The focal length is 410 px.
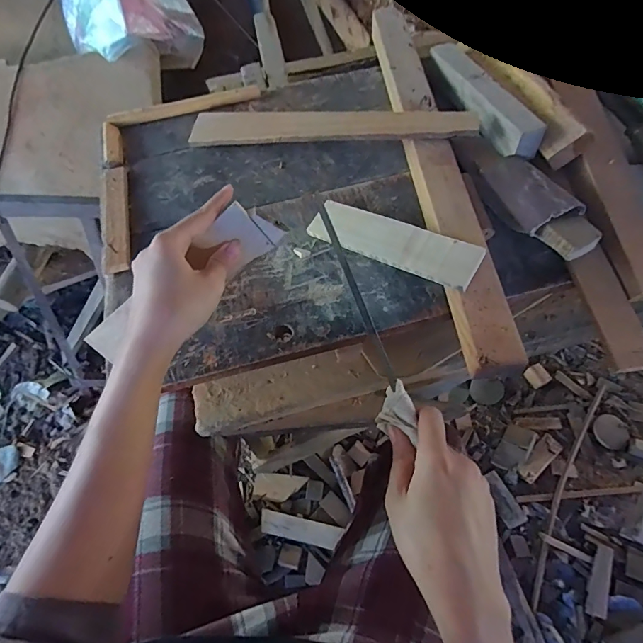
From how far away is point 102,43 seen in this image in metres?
1.055

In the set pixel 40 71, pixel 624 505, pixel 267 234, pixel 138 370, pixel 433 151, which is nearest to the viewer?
pixel 138 370

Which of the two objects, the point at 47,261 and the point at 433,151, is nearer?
the point at 433,151

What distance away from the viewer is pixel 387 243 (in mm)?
449

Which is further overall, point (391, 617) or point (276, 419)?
point (276, 419)

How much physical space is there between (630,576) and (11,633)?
1.095 m

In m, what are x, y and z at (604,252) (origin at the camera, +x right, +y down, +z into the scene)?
(0.302, -0.074, 0.443)

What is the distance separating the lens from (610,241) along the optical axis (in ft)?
1.450

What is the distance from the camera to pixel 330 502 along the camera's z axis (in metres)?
0.993

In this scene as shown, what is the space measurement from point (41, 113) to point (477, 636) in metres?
1.339

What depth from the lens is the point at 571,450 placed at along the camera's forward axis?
3.372ft

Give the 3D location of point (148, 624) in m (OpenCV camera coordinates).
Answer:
(-0.170, 0.297, 0.407)

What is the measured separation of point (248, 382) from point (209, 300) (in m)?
0.221

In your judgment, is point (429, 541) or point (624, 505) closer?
point (429, 541)

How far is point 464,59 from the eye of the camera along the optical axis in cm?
55.4

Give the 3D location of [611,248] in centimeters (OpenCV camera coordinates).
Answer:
(30.7, -7.8, 43.9)

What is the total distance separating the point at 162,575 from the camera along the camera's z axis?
43.1 cm

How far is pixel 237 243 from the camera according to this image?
35.6 cm

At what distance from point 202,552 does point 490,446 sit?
82.4 centimetres

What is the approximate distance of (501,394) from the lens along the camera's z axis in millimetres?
1115

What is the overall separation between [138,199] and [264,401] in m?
0.305

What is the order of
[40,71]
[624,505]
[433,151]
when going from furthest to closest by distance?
[40,71], [624,505], [433,151]

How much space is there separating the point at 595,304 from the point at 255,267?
0.363 metres
